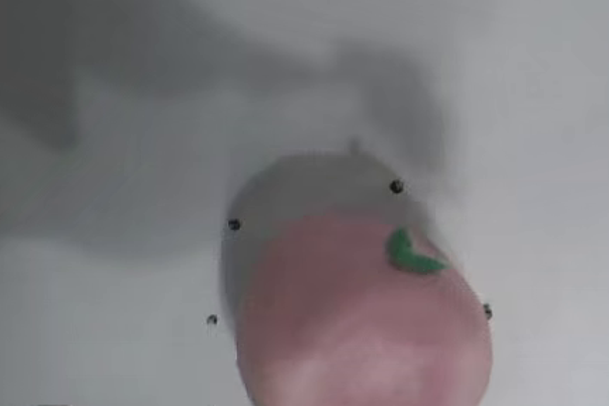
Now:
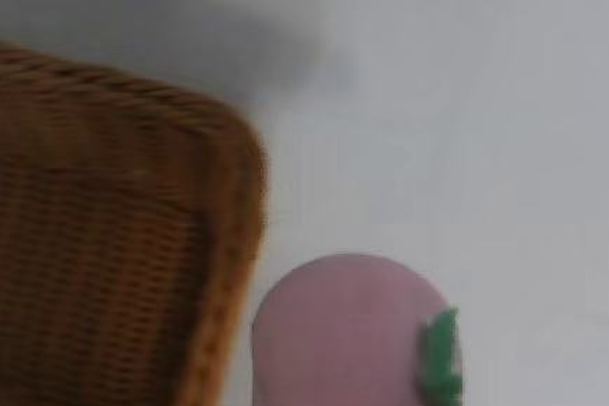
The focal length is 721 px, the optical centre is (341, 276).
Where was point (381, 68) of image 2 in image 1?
out of view
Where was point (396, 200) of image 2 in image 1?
out of view
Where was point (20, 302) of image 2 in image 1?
out of view
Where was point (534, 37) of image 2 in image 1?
out of view
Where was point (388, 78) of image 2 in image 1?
out of view
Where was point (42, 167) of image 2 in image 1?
out of view
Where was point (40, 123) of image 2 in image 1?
out of view
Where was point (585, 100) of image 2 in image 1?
out of view
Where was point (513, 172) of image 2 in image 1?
out of view
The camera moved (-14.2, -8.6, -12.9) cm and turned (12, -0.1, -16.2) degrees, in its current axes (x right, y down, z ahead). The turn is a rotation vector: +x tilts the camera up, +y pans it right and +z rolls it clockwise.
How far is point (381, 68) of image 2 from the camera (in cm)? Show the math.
In image 1: out of view, so can't triangulate
Estimated depth ≈ 35.5 cm
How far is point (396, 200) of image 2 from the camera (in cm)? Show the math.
In image 1: out of view, so can't triangulate
Estimated depth ≈ 35.2 cm
